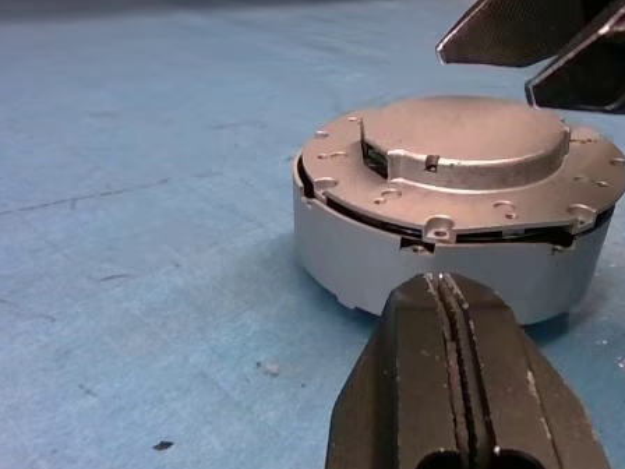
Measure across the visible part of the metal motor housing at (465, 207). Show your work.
Actual size ≈ 7.9 cm
Edge pixels: (294, 195), (611, 218)
Apparent size = √((611 - 294)² + (218 - 195)²) = 318 px
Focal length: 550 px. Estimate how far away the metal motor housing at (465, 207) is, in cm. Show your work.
Depth = focal length · actual size / apparent size = 550 · 7.9 / 318 = 13.7 cm
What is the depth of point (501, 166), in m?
0.13
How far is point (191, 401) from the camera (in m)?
0.12
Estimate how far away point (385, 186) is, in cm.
13.6
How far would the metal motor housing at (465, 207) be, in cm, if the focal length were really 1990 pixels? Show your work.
Depth = focal length · actual size / apparent size = 1990 · 7.9 / 318 = 49.4 cm
